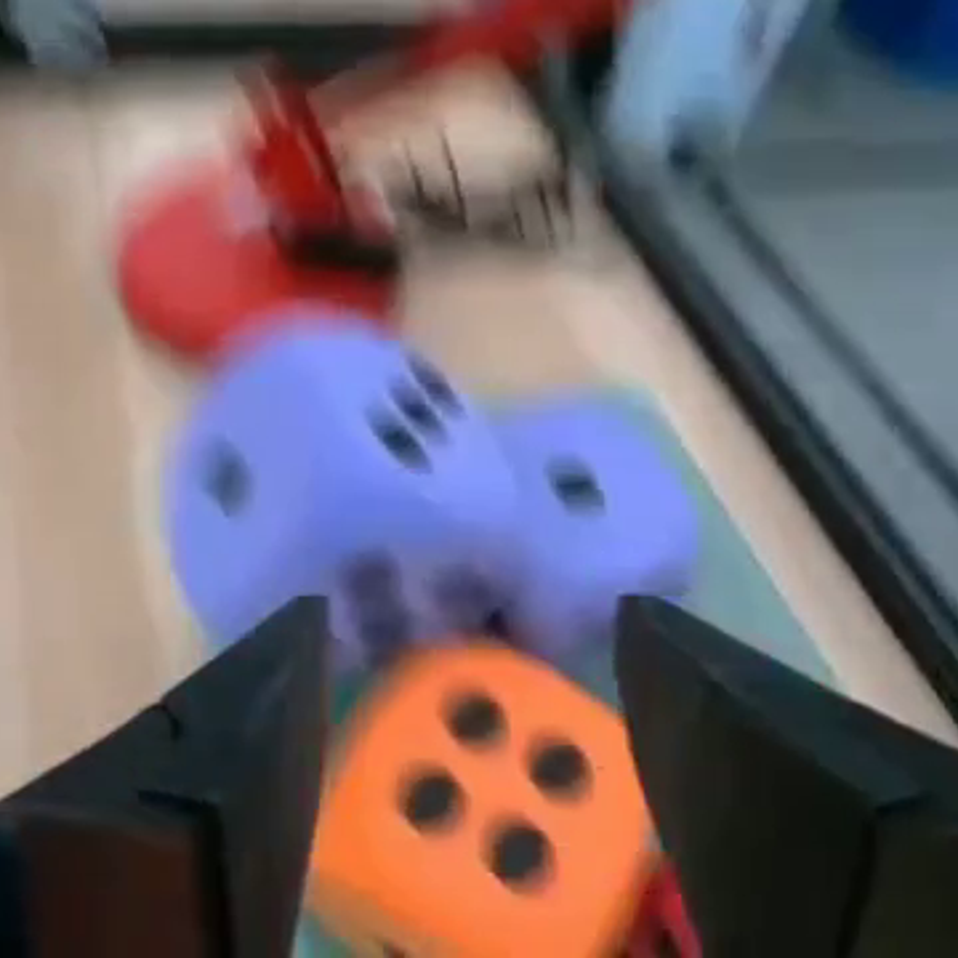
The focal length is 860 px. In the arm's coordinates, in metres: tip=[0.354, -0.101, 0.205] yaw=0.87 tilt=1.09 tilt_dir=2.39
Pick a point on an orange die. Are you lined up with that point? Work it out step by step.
Orange die: at (477, 773)
Spot straight below the gripper: (380, 900)
Gap right in the picture ≈ 0.024 m
Gap up in the picture ≈ 0.029 m
Picture right, in the arm's axes = (cos(yaw), sin(yaw)) = (cos(0.87), sin(0.87)) = (0.645, 0.764)
Picture up, in the arm's axes = (-sin(yaw), cos(yaw)) = (-0.764, 0.645)
Move = gap right × picture right + gap up × picture up = 0.024 × (0.645, 0.764) + 0.029 × (-0.764, 0.645) = (-0.007, 0.037) m
Goal = tip + move = (0.354, -0.101) + (-0.007, 0.037) = (0.347, -0.064) m
Distance to move = √((-0.007)² + 0.037²) = 0.038 m
Lined up (within 0.02 m)? 0.038 ≥ 0.02, so no
